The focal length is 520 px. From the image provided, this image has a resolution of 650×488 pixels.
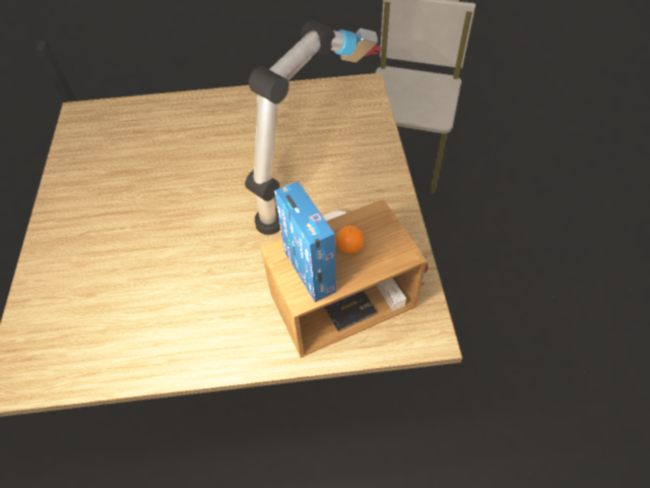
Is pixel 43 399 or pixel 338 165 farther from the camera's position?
pixel 338 165

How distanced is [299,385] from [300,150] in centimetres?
101.8

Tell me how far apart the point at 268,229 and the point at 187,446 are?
1077 millimetres

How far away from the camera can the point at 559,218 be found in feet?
8.92

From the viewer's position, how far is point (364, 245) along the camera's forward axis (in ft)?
4.20

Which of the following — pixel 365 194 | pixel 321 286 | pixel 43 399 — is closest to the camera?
pixel 321 286

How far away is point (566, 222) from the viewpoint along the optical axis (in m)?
2.70

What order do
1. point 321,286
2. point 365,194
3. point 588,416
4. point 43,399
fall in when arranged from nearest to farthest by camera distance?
point 321,286
point 43,399
point 365,194
point 588,416

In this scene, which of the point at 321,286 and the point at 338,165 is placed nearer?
the point at 321,286

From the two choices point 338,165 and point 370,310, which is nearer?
point 370,310

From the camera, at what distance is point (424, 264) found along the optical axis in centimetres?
125.4

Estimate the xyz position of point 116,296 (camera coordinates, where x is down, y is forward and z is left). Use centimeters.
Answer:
(14.7, 147.6, 58.7)

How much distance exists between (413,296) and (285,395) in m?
1.04

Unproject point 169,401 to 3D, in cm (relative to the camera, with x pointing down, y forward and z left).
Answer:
(66.0, 220.8, 65.6)

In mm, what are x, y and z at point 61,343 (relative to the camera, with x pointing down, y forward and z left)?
(263, 1396, 701)

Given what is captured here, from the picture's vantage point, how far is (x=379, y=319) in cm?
139.7

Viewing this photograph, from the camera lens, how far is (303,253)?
3.578 feet

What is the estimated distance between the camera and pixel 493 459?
2035mm

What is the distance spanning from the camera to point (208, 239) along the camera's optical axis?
158.5 cm

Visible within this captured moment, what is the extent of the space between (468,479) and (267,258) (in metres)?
1.32

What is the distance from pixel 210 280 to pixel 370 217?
0.50 meters

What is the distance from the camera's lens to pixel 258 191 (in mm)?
1437

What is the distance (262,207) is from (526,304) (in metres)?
1.49
